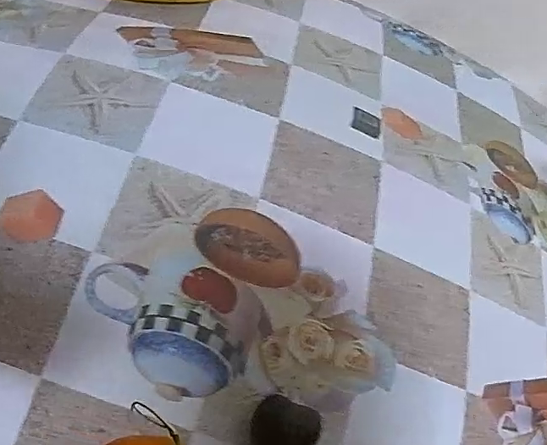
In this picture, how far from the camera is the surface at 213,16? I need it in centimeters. about 35.4 centimeters
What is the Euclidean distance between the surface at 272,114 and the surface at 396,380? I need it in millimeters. about 163 millimeters
